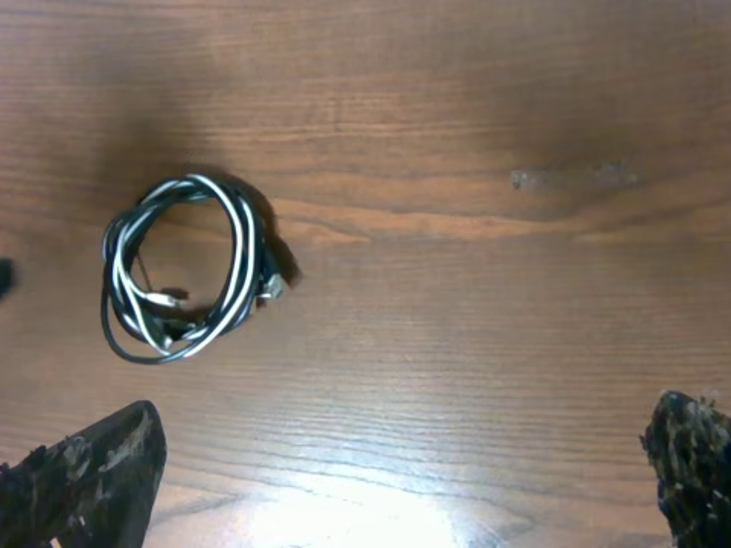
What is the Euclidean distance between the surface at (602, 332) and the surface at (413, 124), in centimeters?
19.4 cm
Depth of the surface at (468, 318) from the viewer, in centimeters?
32.8 cm
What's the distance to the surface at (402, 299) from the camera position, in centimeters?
34.0 cm
